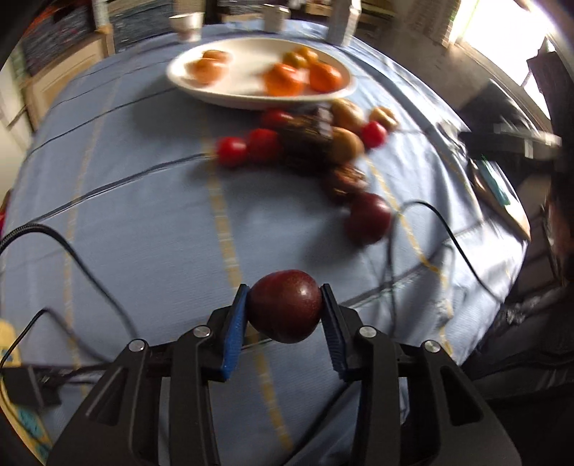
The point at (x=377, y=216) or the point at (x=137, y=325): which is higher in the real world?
the point at (x=377, y=216)

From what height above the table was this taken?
5.9 inches

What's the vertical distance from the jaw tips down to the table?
0.7 inches

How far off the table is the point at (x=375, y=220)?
1.1 inches

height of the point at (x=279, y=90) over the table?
1.1 inches

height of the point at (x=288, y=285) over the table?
1.8 inches

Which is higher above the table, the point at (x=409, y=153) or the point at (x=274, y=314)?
the point at (x=274, y=314)

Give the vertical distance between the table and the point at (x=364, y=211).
1.1 inches

